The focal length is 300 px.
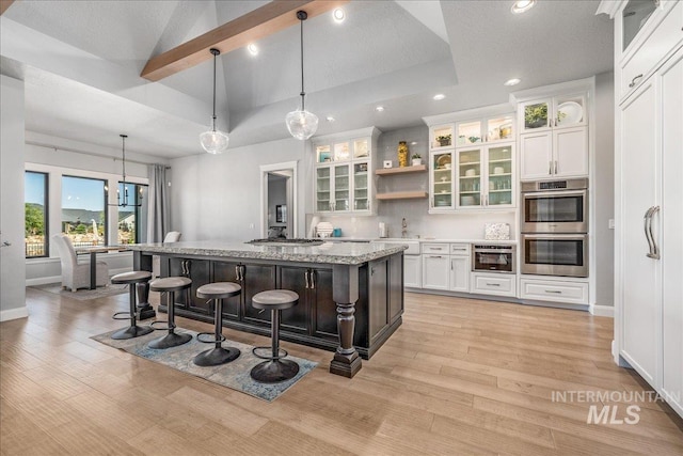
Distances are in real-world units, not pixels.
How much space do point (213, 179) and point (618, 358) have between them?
7.42m

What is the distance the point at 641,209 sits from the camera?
198 centimetres

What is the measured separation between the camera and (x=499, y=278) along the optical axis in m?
4.28

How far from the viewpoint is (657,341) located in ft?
5.89

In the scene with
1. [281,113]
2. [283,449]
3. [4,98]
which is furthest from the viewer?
[281,113]

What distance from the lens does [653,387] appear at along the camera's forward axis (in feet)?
6.00

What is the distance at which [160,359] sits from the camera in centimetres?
248

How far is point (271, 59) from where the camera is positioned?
4.70m

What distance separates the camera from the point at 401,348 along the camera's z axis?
8.82ft

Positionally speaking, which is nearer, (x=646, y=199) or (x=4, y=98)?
(x=646, y=199)

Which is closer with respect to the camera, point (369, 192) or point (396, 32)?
point (396, 32)

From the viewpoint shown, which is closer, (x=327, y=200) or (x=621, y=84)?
(x=621, y=84)

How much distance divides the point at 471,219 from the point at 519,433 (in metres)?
3.81

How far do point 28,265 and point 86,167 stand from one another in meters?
2.24

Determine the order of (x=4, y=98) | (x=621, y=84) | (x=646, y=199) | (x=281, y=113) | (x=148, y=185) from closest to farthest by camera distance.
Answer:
(x=646, y=199), (x=621, y=84), (x=4, y=98), (x=281, y=113), (x=148, y=185)

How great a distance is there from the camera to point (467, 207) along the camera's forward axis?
15.3ft

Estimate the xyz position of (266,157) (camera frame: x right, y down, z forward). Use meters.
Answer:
(-1.61, -1.50, 6.34)

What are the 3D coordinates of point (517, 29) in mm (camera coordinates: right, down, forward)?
(1621, -1833, 2742)

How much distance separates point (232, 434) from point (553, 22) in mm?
3993

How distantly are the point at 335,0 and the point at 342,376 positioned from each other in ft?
10.9

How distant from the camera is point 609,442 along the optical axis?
4.99ft

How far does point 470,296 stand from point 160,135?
6.27 m

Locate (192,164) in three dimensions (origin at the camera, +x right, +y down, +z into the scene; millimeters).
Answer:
(-3742, -1583, 7465)
